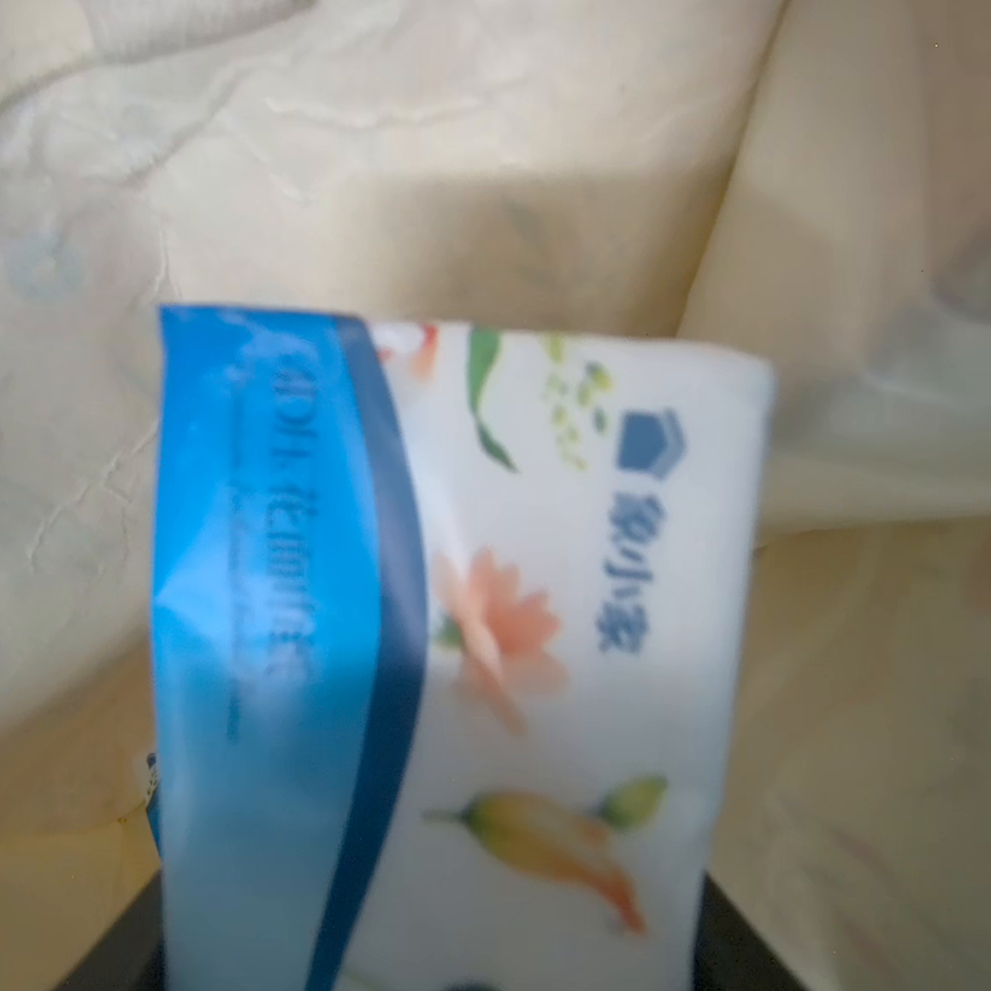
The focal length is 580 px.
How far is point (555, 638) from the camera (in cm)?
5.8
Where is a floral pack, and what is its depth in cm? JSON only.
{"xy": [455, 512], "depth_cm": 5.7}
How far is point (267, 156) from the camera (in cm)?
10.6
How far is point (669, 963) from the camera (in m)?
0.060
